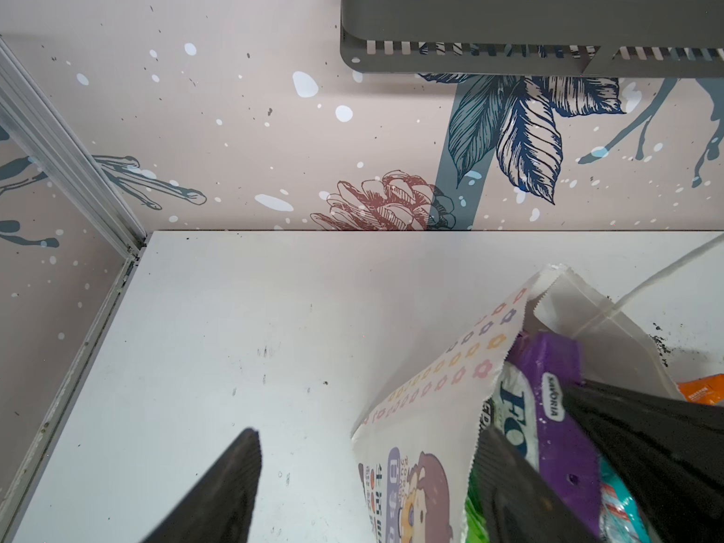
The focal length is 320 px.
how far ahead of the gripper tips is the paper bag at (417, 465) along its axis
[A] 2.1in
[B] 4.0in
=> [A]
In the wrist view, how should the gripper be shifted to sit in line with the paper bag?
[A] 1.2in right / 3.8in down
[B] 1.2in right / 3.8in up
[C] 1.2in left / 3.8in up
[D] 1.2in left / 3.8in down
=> [A]
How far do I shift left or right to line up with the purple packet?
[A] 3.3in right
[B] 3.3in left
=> [A]
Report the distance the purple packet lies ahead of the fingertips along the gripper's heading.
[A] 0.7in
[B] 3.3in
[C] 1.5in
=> [C]
